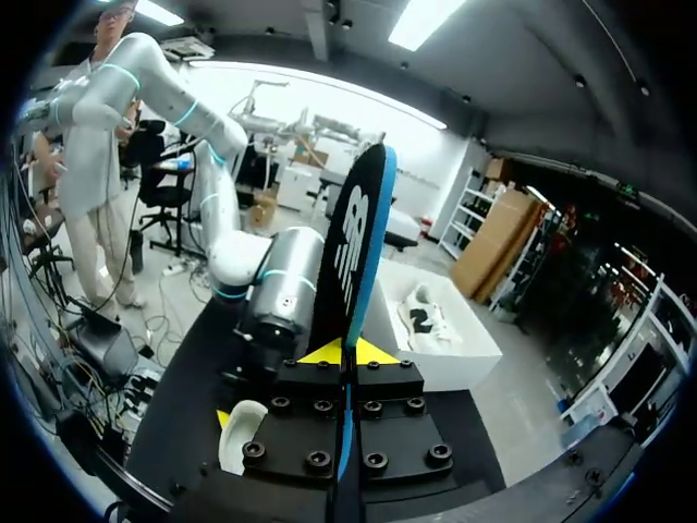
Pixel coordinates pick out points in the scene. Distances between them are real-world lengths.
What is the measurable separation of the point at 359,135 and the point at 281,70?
3.668m

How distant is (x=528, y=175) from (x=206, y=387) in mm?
5449

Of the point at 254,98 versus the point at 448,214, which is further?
the point at 448,214

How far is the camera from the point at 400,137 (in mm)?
4052

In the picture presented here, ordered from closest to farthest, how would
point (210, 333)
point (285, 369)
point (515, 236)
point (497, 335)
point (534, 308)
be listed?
point (285, 369), point (210, 333), point (497, 335), point (515, 236), point (534, 308)

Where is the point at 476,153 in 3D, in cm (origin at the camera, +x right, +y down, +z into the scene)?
(277.4, -224.3, 410.9)

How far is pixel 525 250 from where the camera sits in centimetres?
251.2

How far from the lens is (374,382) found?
7.5cm

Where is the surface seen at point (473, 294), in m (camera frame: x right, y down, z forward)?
(1.829, 0.567, 3.019)

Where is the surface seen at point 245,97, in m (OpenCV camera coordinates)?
(-0.846, -1.298, 1.421)

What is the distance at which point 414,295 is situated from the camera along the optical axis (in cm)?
69.6

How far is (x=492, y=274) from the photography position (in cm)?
286.7

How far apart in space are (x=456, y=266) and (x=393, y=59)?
3986mm

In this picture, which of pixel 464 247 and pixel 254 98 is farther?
pixel 464 247

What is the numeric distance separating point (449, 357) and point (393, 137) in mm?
4495

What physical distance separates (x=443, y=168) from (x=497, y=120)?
1.694 meters

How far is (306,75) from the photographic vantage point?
3.409 m

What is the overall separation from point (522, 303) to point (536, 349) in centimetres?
75.4

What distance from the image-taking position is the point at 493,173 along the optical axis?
12.423 ft

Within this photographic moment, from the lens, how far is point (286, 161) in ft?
12.783

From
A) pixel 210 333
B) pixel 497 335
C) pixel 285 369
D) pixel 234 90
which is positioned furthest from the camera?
pixel 234 90

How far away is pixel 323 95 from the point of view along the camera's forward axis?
3.666 metres

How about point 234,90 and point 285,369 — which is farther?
point 234,90
